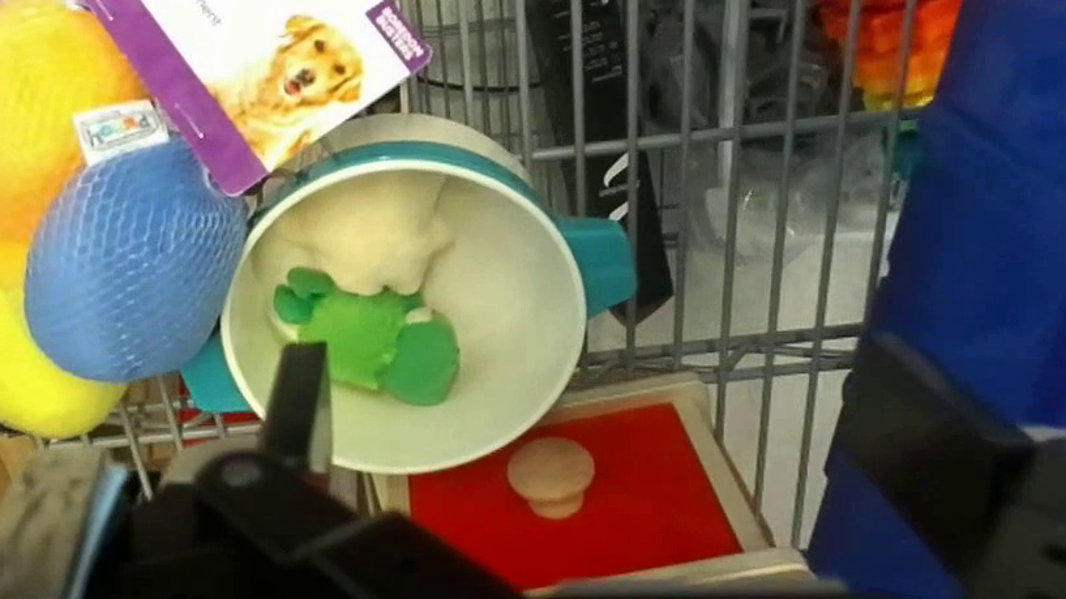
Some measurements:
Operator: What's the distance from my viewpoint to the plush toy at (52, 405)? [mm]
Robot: About 323 millimetres
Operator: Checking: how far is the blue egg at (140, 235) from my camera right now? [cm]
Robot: About 27.1 centimetres
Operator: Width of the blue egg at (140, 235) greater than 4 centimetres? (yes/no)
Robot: Yes
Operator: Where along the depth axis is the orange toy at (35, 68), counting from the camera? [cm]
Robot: About 27.9 centimetres
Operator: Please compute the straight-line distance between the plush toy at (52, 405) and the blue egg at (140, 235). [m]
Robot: About 0.088 metres
